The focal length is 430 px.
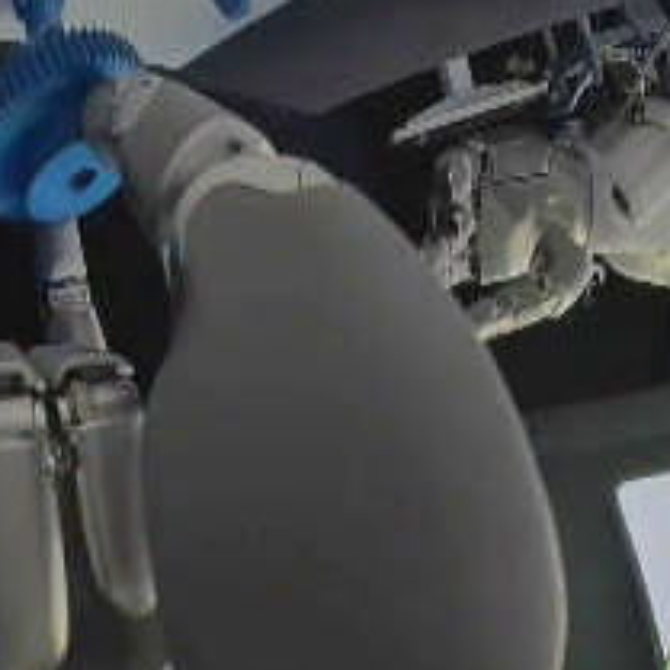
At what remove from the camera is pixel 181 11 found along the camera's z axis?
7.84 inches

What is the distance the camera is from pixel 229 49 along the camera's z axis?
0.924 feet

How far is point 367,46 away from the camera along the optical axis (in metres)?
0.401

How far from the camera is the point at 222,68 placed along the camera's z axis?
31.2 cm

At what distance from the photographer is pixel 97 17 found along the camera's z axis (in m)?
0.163
